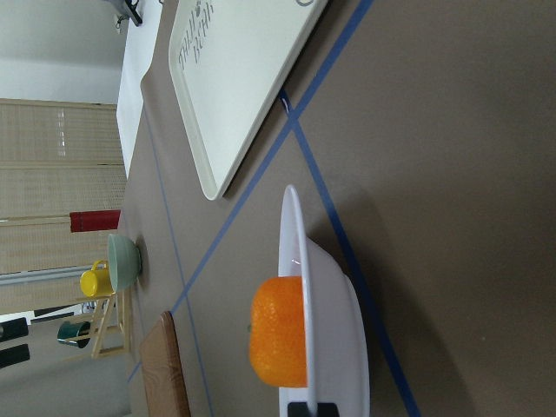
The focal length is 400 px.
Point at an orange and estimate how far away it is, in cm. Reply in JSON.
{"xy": [276, 343], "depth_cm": 21.7}
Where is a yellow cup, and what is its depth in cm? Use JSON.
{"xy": [95, 284], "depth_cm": 101.2}
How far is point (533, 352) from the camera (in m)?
0.18
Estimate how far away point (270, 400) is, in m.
0.40
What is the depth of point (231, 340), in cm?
48.2
